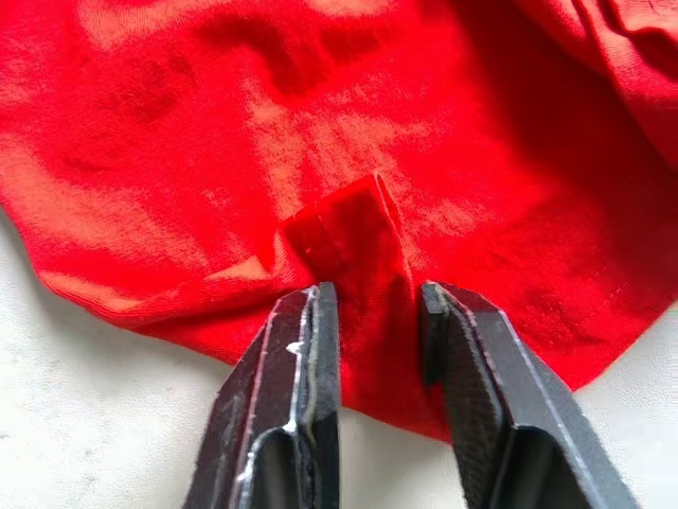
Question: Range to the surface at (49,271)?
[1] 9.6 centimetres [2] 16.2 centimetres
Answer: 1

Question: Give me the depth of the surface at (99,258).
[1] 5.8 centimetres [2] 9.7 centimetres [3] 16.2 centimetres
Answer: 2

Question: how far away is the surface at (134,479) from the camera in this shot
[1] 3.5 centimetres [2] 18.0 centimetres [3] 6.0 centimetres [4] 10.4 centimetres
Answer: 4

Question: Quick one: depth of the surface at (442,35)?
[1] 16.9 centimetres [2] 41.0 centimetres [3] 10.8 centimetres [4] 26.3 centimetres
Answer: 3

